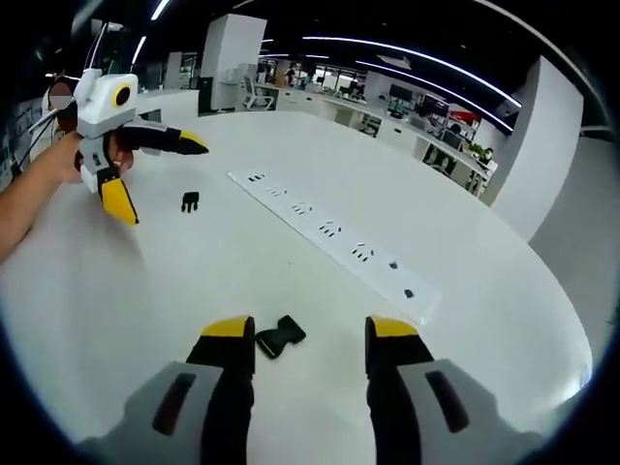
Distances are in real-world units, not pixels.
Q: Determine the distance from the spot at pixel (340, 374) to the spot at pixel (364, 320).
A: 5 cm
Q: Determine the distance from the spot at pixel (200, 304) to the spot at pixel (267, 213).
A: 12 cm
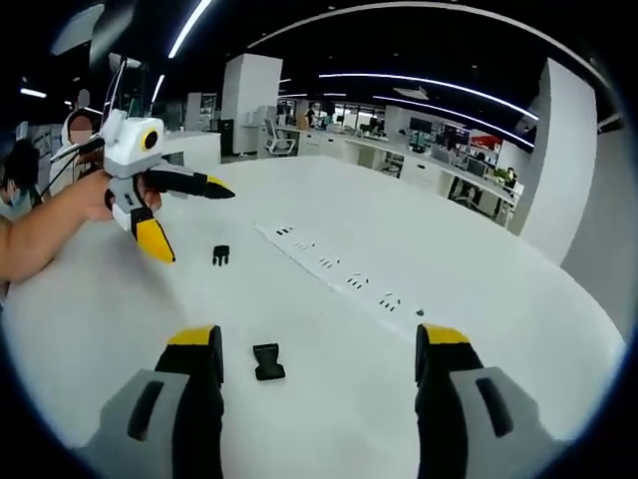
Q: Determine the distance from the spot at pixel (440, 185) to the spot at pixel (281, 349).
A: 216 cm
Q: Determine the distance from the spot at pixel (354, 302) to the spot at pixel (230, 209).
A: 26 cm
